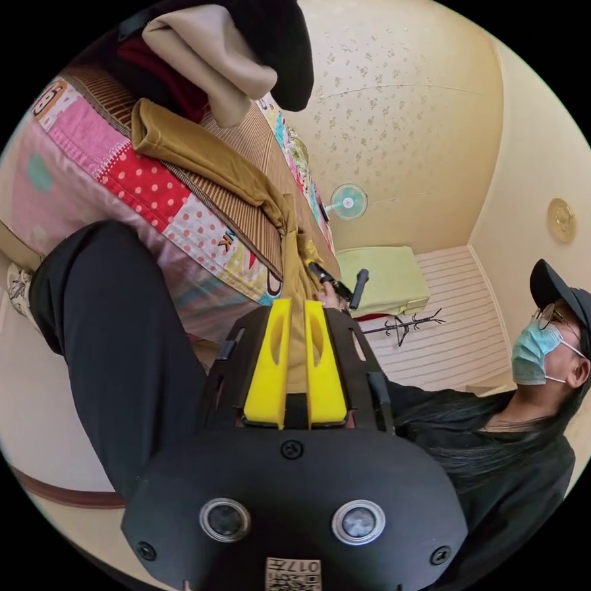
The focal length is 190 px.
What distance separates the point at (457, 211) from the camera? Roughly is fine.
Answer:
206 cm
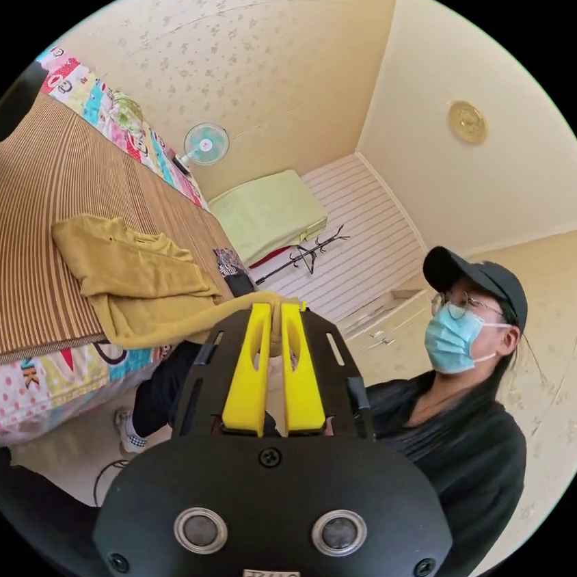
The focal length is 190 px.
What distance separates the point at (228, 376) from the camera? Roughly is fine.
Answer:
7 cm
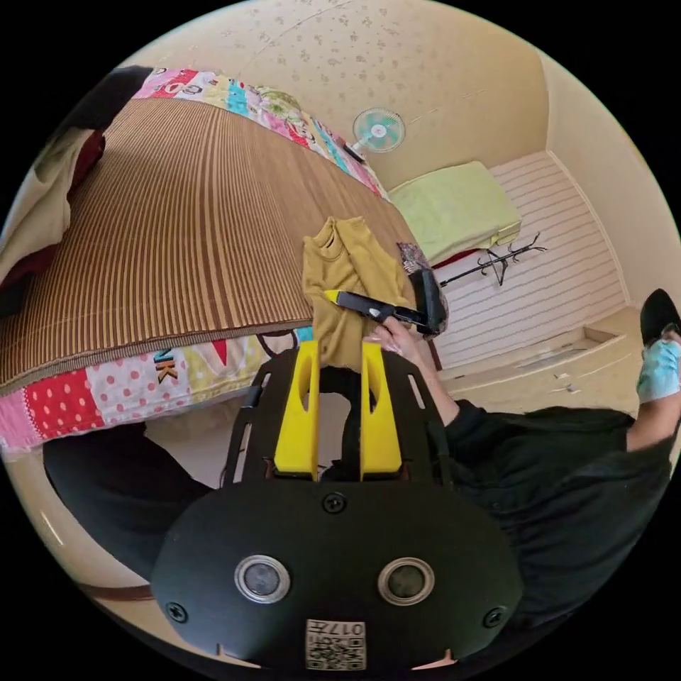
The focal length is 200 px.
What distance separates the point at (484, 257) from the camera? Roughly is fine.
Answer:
193 cm
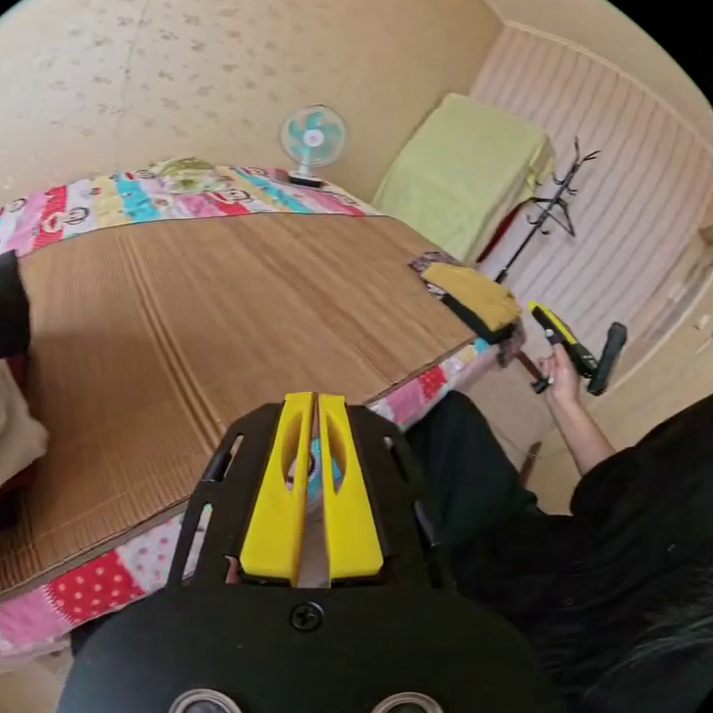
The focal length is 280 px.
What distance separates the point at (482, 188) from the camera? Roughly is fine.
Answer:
191 cm
